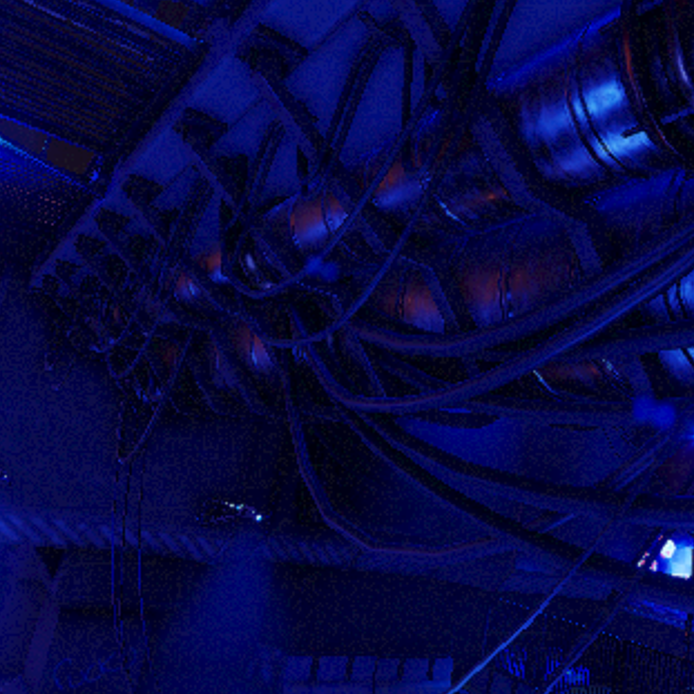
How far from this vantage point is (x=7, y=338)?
1548 centimetres

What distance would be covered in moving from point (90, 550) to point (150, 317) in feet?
25.9

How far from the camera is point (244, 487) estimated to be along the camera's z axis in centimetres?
1733

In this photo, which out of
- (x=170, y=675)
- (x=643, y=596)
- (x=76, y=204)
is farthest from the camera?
(x=170, y=675)

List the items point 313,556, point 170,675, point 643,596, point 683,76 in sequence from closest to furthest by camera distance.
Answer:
1. point 683,76
2. point 643,596
3. point 170,675
4. point 313,556

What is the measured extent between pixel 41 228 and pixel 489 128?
379 inches

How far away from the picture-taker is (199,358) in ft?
37.3

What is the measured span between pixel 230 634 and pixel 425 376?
51.5 ft

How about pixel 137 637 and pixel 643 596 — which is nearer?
pixel 643 596

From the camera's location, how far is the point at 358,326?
637cm

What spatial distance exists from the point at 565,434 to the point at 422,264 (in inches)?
736

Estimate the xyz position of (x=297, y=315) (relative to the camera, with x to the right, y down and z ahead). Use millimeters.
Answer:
(-440, -325, 7409)

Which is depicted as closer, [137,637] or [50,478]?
[50,478]

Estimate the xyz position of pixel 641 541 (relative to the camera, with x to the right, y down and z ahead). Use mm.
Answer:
(10168, 6666, 23334)

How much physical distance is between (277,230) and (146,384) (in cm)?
840

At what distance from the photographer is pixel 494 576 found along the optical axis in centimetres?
2120

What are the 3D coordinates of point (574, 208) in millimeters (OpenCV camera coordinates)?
(1263, -764, 3761)

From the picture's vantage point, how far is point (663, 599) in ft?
10.2

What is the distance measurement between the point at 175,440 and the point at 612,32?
14.9 meters

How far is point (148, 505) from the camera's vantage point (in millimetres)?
16430

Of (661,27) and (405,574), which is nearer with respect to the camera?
(661,27)

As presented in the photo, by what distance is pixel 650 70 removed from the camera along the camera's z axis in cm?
290

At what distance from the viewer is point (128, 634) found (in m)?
17.2
